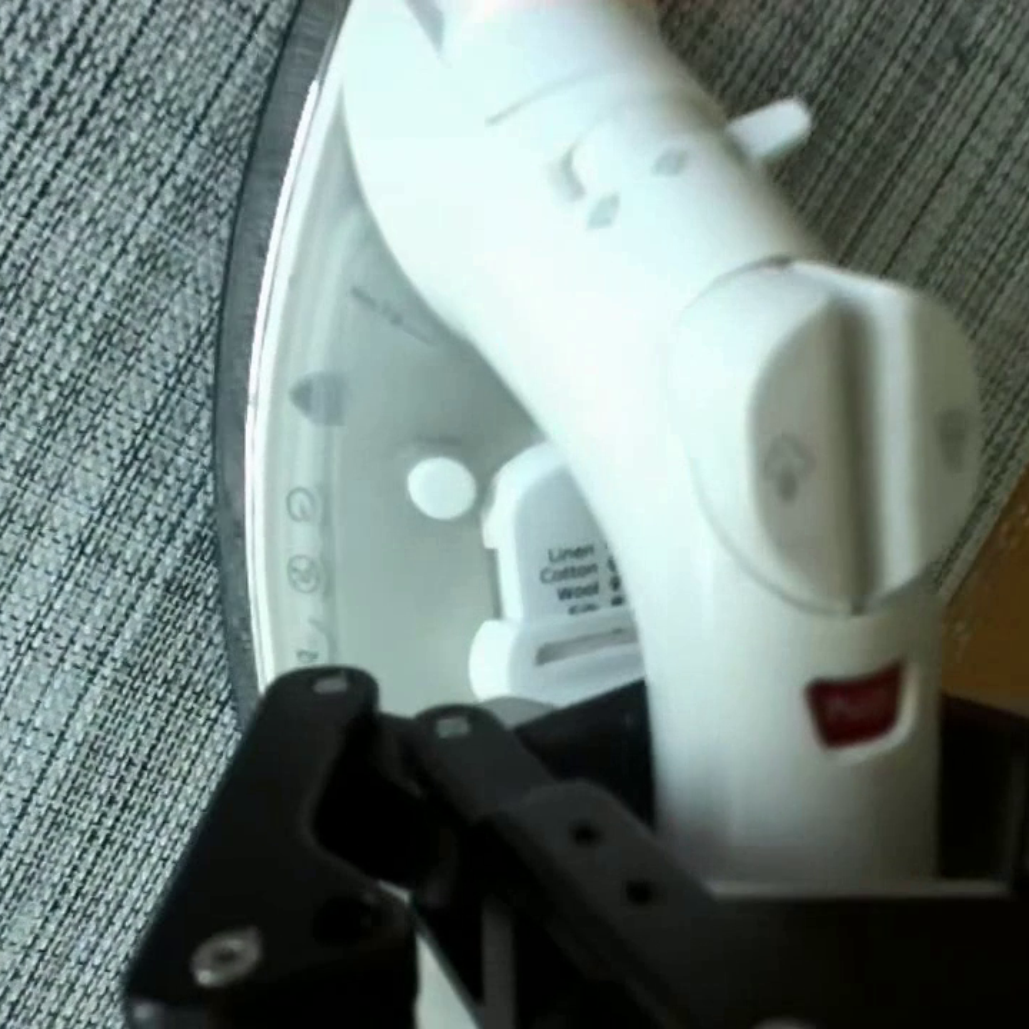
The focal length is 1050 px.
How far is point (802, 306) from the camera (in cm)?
11.0
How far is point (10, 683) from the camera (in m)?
0.199
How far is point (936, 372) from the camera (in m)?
0.112
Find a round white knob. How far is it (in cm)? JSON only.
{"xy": [445, 488], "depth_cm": 17.5}
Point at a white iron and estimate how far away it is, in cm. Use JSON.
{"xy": [565, 323], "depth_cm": 12.8}
